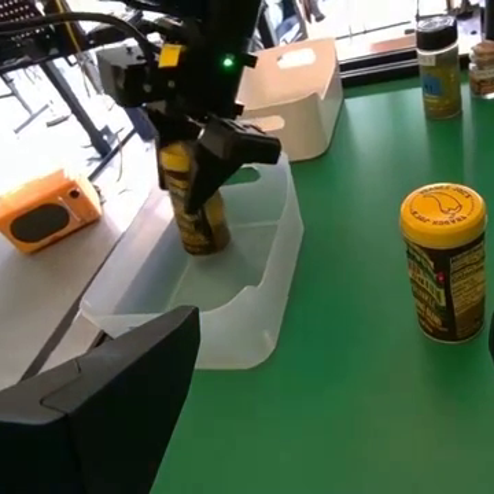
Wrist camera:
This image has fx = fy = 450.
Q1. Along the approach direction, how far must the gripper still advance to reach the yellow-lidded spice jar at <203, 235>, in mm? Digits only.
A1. 320

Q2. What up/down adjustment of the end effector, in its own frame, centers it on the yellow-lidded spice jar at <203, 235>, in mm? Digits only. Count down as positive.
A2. 78

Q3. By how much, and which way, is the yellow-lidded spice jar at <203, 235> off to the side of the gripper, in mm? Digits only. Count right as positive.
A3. -112

